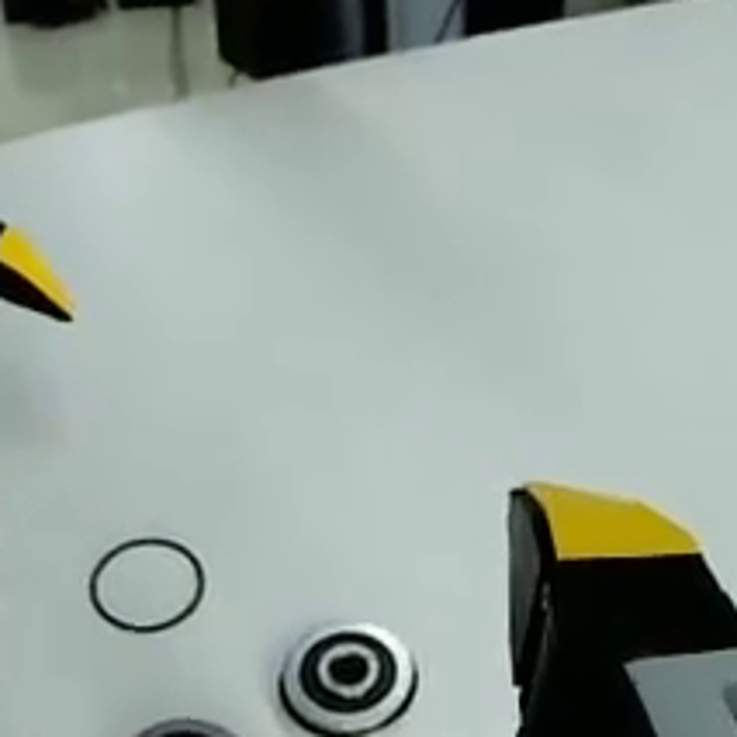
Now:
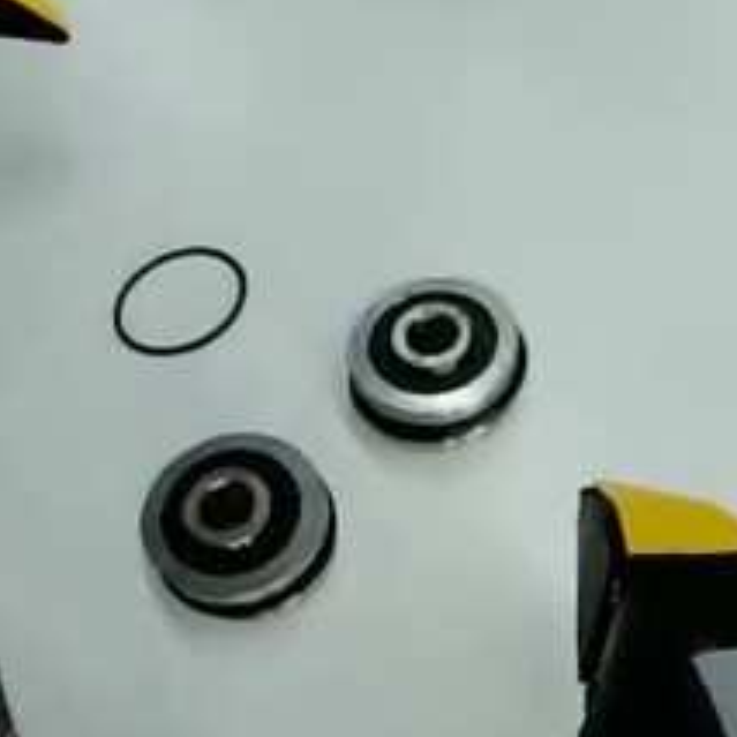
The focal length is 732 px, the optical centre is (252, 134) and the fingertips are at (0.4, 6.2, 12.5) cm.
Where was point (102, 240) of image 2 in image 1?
[83, 508]
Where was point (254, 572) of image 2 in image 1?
out of view
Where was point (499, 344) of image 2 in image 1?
[398, 678]
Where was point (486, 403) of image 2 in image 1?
[382, 718]
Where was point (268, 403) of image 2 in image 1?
[215, 689]
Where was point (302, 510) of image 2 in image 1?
out of view
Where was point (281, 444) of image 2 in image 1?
[227, 733]
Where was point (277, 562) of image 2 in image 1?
out of view
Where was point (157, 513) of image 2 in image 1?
out of view
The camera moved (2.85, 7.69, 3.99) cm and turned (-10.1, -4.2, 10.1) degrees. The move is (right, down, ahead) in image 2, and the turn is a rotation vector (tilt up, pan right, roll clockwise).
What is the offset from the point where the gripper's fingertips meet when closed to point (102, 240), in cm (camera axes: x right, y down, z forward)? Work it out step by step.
Same point in image 1: (83, 508)
Lens distortion: too large to triangulate
Depth ≈ 25.9 cm
Right of the camera = (x − centre x) × depth ÷ focal length = (102 − 252) × 25.9 ÷ 732 = -5.3 cm
Down from the camera = (y − centre y) × depth ÷ focal length = (240 − 134) × 25.9 ÷ 732 = 3.8 cm
Offset = (right, down, depth) − fingertips = (-5.3, 3.8, 25.9) − (0.4, 6.2, 12.5) = (-5.7, -2.4, 13.4) cm
Between the fingers? no
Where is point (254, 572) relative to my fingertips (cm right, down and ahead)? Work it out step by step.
Same point in image 1: out of view, so can't triangulate
Depth ≈ 13.1 cm
Right of the camera ≈ 0.0 cm
Down from the camera ≈ 9.0 cm
Offset = (right, down, depth) − fingertips = (0.0, 9.0, 13.1) − (0.4, 6.2, 12.5) = (-0.4, 2.8, 0.6) cm
Between the fingers? no
